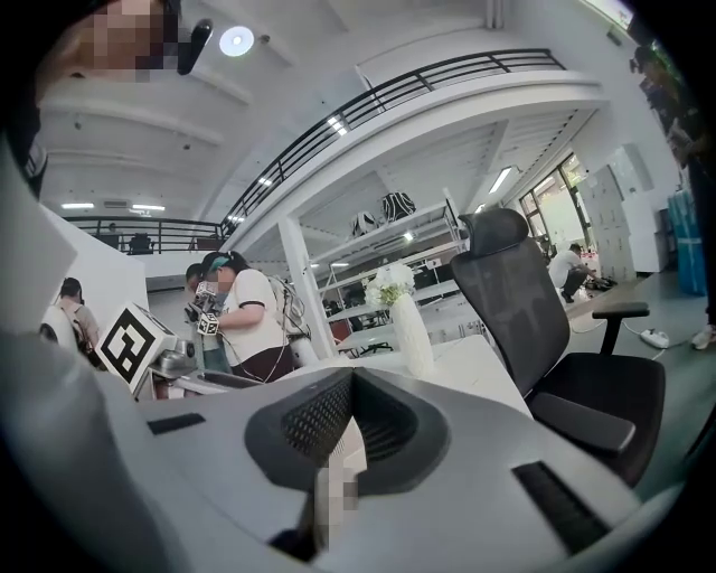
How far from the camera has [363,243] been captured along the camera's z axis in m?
2.104

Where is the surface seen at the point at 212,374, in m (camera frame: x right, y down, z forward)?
(-0.184, 0.114, 0.159)

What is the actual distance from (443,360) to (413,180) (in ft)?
10.275

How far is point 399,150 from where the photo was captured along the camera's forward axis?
1.545m

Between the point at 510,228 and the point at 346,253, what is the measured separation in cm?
206.6

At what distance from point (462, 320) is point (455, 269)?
1455mm

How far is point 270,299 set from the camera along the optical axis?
0.862m

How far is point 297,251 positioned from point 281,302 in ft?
4.873

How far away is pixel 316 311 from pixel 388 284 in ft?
6.469

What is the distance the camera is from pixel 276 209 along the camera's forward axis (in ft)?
7.550

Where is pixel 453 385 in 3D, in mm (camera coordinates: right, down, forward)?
(193, 202, 282)

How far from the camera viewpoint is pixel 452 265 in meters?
0.487

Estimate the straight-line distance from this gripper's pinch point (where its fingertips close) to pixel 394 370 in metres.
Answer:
0.396

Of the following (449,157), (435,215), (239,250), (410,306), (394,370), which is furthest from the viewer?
(239,250)

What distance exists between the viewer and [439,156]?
205.5cm

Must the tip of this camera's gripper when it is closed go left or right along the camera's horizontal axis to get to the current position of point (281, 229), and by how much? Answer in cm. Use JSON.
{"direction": "left", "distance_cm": 110.9}

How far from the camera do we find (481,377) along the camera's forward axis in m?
0.264

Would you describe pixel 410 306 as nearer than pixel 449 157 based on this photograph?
Yes

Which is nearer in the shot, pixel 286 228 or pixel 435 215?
pixel 435 215

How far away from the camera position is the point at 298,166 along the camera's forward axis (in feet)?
8.026

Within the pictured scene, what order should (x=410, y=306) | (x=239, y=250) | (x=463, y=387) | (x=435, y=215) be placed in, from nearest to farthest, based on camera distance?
(x=463, y=387)
(x=410, y=306)
(x=435, y=215)
(x=239, y=250)

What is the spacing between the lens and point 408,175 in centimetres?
245.0

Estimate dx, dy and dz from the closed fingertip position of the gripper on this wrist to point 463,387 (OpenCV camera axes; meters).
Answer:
(0.212, 0.145, 0.156)

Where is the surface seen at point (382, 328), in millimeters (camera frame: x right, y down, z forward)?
(373, 656, 2469)

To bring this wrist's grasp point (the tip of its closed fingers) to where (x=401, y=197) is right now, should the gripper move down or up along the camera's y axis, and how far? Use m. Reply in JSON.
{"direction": "up", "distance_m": 1.009}

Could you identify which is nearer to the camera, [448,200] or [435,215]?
[448,200]

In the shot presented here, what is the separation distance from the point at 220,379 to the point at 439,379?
1.297ft
